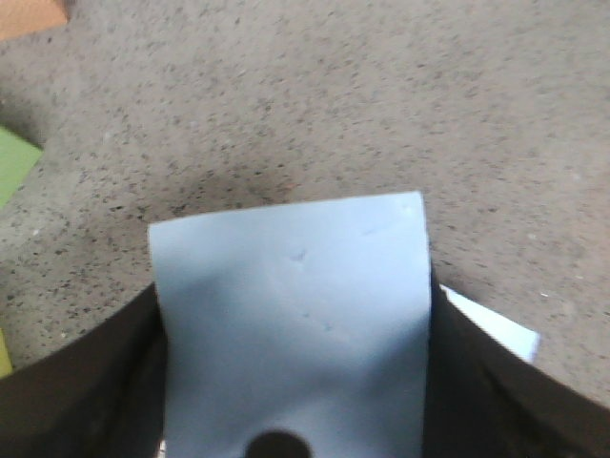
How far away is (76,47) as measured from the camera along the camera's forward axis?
0.855ft

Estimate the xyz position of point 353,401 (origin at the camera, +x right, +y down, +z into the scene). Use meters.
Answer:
(0.010, 0.041, 0.099)

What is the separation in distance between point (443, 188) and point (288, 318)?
20.6 cm

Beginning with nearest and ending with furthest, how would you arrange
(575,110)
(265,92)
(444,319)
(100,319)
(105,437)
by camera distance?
(105,437) → (444,319) → (100,319) → (265,92) → (575,110)

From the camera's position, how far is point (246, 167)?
0.875 feet

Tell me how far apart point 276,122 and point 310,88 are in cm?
2.9

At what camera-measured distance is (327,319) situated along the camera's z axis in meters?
0.10

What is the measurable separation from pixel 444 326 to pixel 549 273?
0.737ft

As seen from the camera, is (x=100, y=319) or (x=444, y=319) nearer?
(x=444, y=319)

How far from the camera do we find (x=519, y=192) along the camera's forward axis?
0.939 feet

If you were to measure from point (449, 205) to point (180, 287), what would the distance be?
216 millimetres

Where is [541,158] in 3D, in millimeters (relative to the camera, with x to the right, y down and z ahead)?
(145, -30, 290)

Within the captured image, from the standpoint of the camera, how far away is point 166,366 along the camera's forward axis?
0.317 feet

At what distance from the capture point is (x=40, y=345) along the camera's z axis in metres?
0.24

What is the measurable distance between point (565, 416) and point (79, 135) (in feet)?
0.85

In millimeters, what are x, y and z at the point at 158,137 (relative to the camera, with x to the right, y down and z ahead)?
(-82, -39, 262)

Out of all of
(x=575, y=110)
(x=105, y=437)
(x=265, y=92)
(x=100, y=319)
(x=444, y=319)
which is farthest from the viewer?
(x=575, y=110)

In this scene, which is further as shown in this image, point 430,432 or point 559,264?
point 559,264

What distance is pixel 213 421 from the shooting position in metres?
0.10

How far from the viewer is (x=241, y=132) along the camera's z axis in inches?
10.56

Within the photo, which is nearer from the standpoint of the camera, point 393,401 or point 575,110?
point 393,401

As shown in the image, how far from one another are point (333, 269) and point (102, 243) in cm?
19.3

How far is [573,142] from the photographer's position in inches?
11.57
